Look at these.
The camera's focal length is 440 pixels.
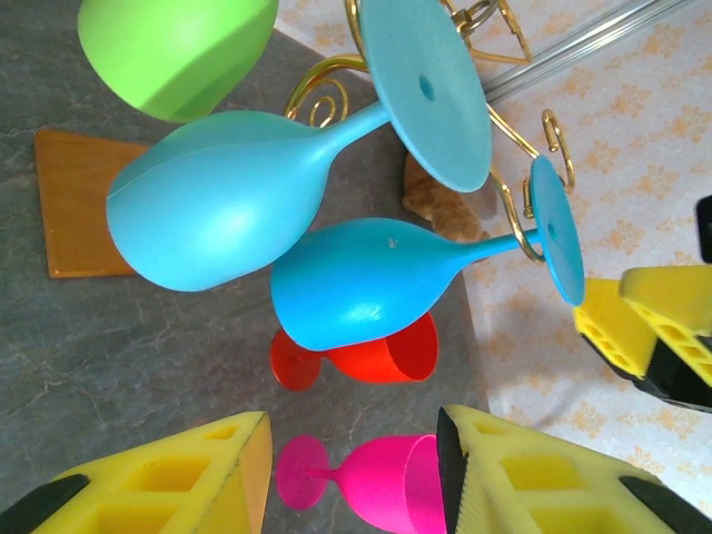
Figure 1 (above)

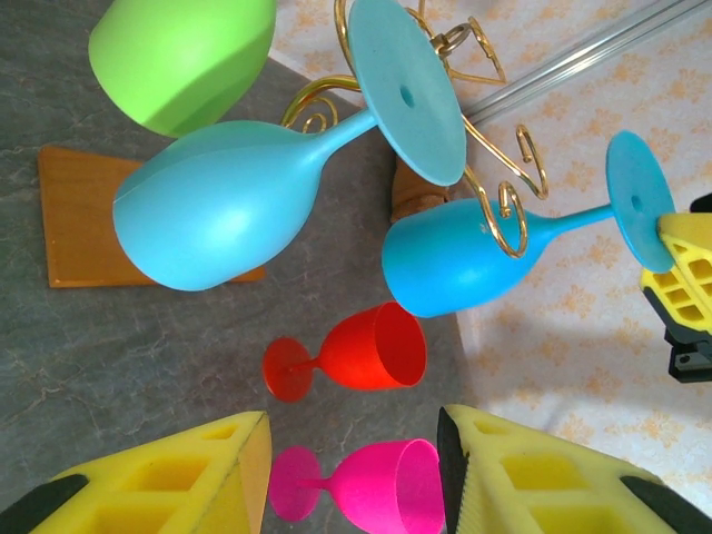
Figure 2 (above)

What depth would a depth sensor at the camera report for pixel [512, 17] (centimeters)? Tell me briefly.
Close to 67.3 cm.
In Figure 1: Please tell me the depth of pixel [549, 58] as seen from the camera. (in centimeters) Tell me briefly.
77.3 cm, roughly.
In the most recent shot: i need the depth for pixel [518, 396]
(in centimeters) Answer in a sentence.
The depth is 81.2 cm.
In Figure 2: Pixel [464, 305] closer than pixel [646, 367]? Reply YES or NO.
YES
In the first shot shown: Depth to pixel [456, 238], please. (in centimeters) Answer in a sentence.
Its depth is about 67.6 cm.
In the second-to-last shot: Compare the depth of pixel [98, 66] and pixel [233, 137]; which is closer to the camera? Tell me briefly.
Pixel [233, 137], it seems.
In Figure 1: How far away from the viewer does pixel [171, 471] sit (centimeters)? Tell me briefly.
7.3 cm or so.
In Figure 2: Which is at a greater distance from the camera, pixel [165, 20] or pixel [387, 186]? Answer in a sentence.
Pixel [387, 186] is the more distant one.
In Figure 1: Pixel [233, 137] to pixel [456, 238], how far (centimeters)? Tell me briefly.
Best guess: 53.9 cm.
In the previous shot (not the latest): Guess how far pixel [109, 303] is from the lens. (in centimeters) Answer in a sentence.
That's 37.5 cm.
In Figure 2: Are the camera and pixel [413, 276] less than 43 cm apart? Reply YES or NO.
YES
